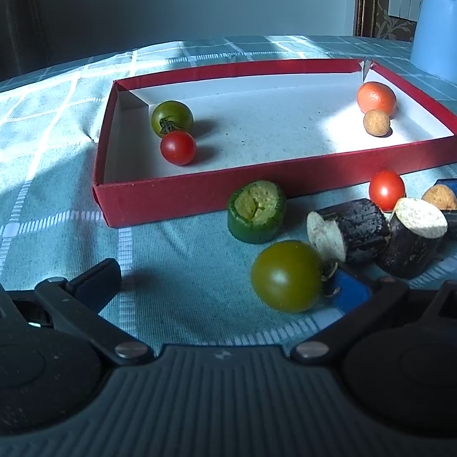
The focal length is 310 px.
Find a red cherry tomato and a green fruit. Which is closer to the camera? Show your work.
Red cherry tomato: pixel (176, 145), depth ≈ 21.7 cm
Green fruit: pixel (257, 208), depth ≈ 16.2 cm
Depths: 16.2 < 21.7
Closer to the camera: green fruit
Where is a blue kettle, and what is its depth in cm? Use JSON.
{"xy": [448, 29], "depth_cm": 39.7}
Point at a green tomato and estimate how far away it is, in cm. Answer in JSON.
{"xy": [287, 274], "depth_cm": 12.4}
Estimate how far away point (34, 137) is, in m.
0.28
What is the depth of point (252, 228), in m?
0.16
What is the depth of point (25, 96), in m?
0.39
